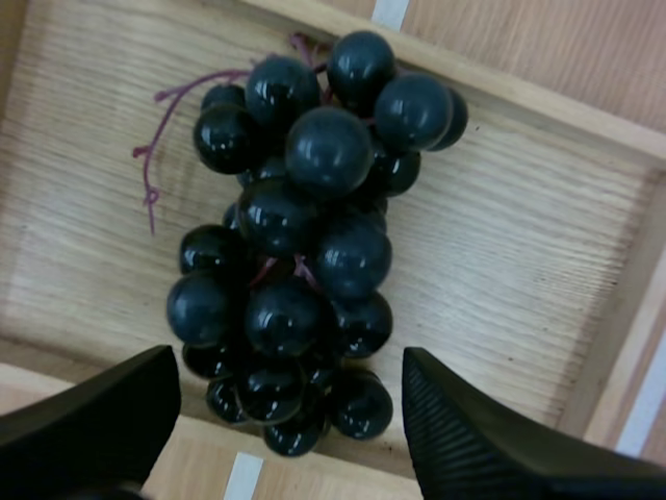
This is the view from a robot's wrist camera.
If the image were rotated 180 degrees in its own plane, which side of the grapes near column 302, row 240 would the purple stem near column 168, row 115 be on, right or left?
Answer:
Right
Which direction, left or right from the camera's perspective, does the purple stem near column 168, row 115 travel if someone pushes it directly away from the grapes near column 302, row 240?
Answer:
Left
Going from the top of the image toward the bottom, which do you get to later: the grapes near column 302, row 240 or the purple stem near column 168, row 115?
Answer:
The grapes
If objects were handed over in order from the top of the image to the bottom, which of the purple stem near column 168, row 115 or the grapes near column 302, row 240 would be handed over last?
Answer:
The grapes
